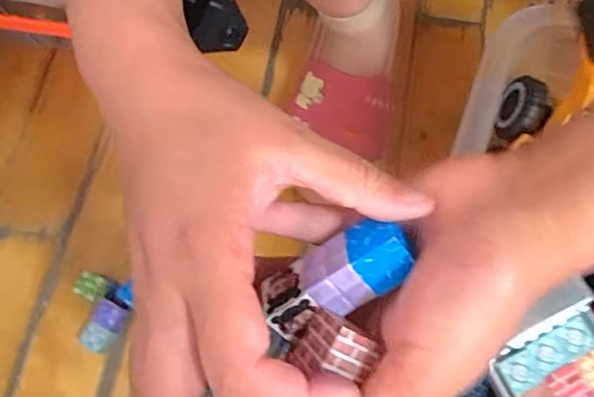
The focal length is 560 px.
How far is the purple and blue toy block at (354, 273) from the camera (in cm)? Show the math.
Edge pixels: (302, 292), (408, 237)
Real size ≈ 4.7 cm
Size in pixels = √((408 - 302)² + (292 - 237)²) = 119 px
Distance from the camera = focal length × real size / size in pixels = 560 × 4.7 / 119 = 22.1 cm
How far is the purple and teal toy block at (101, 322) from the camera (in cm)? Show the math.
Edge pixels: (118, 303), (90, 352)
Real size ≈ 4.9 cm
Size in pixels = √((118 - 90)² + (352 - 303)²) = 56 px
Distance from the camera = focal length × real size / size in pixels = 560 × 4.9 / 56 = 49.0 cm
